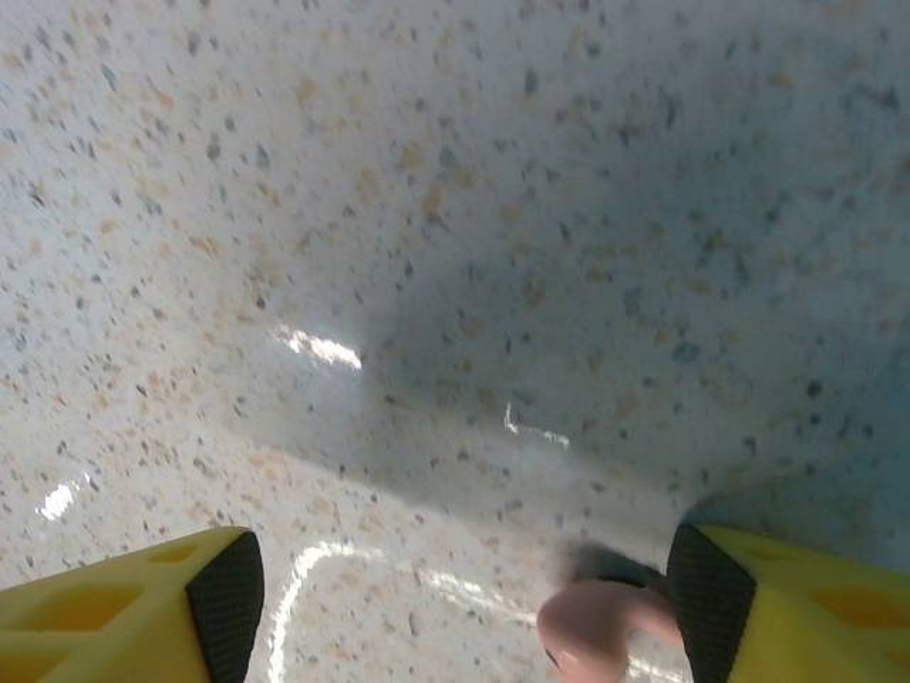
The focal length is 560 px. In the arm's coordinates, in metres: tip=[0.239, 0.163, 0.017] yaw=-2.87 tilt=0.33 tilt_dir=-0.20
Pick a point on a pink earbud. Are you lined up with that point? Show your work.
Pink earbud: at (597, 632)
Where the gripper would land: (481, 519)
Gap right in the picture: about 0.023 m
Gap up in the picture: about -0.012 m
Picture right, in the arm's axes = (cos(yaw), sin(yaw)) = (cos(-2.87), sin(-2.87)) = (-0.963, -0.268)
Picture up, in the arm's axes = (-sin(yaw), cos(yaw)) = (0.268, -0.963)
Move = gap right * picture right + gap up * picture up = 0.023 * (-0.963, -0.268) + (-0.012) * (0.268, -0.963) = (-0.025, 0.005) m
Goal = tip + move = (0.239, 0.163) + (-0.025, 0.005) = (0.214, 0.168) m
Length of the move = sqrt((-0.025)^2 + 0.005^2) = 0.025 m
Lined up (within 0.02 m)? 0.025 >= 0.02, so no
